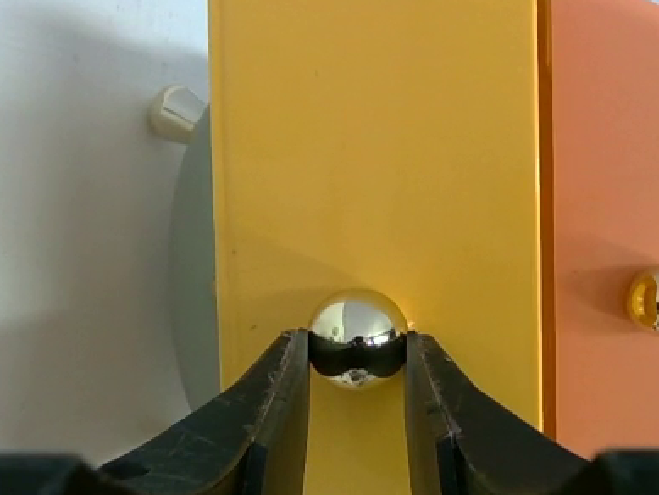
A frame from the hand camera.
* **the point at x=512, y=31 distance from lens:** 14 cm.
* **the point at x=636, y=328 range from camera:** 22 cm.
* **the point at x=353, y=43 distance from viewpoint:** 15 cm.
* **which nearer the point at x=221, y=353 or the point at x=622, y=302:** The point at x=221, y=353.
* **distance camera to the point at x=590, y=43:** 22 cm.
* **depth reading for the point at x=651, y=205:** 21 cm.
